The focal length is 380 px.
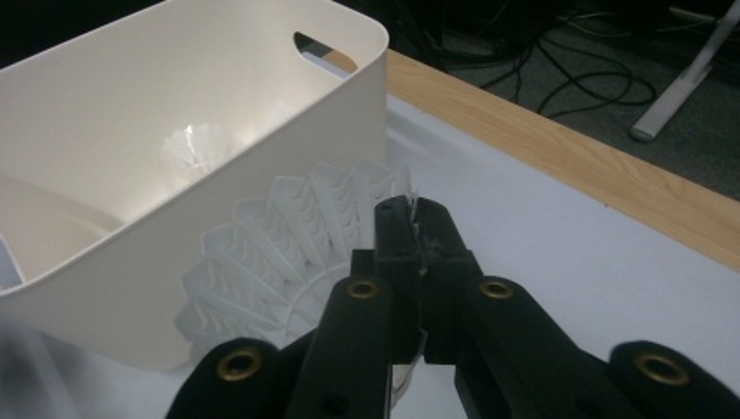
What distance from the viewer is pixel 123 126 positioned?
311 mm

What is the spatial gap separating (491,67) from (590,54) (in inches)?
15.94

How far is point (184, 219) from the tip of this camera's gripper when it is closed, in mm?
118

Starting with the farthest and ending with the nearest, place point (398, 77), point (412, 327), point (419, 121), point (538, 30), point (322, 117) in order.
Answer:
point (538, 30), point (398, 77), point (419, 121), point (322, 117), point (412, 327)

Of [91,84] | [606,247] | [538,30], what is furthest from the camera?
[538,30]

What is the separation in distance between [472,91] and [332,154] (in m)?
0.291

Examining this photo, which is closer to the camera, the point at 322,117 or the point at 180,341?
the point at 322,117

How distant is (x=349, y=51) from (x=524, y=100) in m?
1.293

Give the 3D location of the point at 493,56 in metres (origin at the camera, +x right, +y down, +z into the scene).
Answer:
(0.503, -0.619, 1.537)

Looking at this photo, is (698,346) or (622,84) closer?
(698,346)

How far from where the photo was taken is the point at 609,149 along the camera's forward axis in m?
0.395

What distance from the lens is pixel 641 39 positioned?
1.558 m

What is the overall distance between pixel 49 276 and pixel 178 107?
22.6 centimetres

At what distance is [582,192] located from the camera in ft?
1.109

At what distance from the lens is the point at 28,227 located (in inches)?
10.63

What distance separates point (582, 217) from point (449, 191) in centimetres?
11.4

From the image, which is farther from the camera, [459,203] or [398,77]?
[398,77]

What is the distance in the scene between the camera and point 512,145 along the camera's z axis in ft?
1.335

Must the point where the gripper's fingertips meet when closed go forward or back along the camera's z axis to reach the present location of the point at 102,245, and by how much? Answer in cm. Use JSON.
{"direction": "forward", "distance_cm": 4.3}

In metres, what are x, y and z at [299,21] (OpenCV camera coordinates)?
(-0.057, -0.152, 0.308)

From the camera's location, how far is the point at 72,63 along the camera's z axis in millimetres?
264

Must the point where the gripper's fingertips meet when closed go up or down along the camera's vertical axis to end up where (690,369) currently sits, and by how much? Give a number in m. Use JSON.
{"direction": "down", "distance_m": 0.017}

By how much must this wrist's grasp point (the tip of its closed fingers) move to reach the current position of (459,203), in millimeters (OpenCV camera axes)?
(72, -11, 227)

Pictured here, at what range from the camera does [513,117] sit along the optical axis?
43.3 centimetres

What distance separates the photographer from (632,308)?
274 millimetres

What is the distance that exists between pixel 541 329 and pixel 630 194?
1.219 feet

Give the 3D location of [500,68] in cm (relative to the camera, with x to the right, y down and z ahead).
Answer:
(52.6, -56.3, 152.1)
